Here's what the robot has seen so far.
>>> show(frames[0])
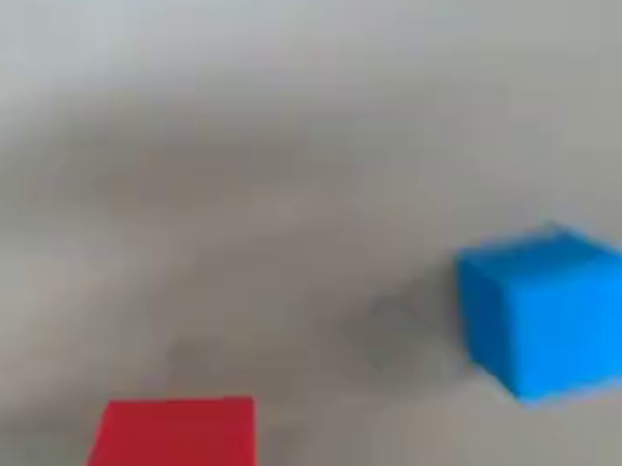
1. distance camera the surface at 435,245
about 21.4 centimetres
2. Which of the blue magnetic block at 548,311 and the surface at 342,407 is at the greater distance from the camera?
the surface at 342,407
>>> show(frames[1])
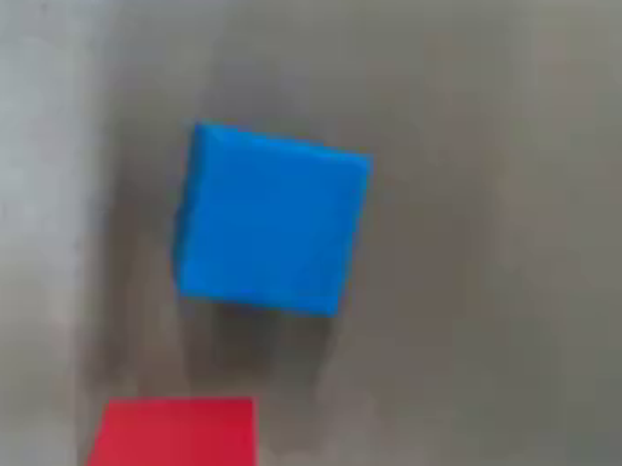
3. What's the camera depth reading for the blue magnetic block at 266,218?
about 14.3 centimetres
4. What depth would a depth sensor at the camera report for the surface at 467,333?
about 19.8 centimetres
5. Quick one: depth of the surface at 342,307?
about 18.8 centimetres
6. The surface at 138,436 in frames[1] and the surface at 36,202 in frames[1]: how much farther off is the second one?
about 3.0 centimetres
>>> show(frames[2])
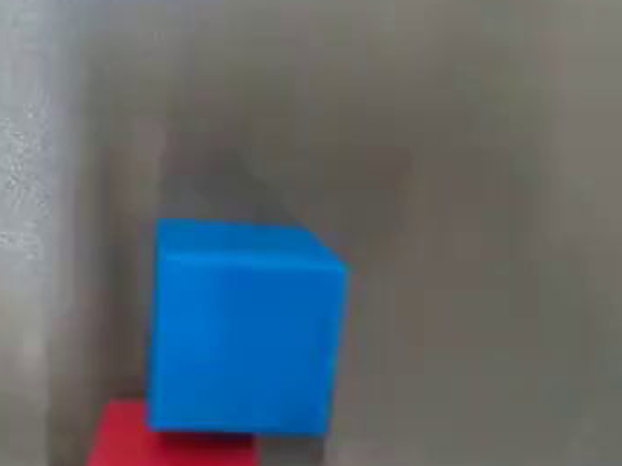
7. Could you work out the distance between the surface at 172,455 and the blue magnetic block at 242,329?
about 3.0 centimetres
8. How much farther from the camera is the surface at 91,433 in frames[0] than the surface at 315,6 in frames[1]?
3.3 centimetres
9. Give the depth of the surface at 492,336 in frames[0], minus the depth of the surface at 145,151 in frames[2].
5.4 centimetres
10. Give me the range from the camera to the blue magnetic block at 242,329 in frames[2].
about 12.4 centimetres
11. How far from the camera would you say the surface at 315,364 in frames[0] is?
about 21.5 centimetres
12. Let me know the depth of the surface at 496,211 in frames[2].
about 16.9 centimetres
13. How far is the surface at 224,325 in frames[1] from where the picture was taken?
about 18.1 centimetres
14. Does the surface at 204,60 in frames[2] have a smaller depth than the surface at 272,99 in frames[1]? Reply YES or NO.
YES
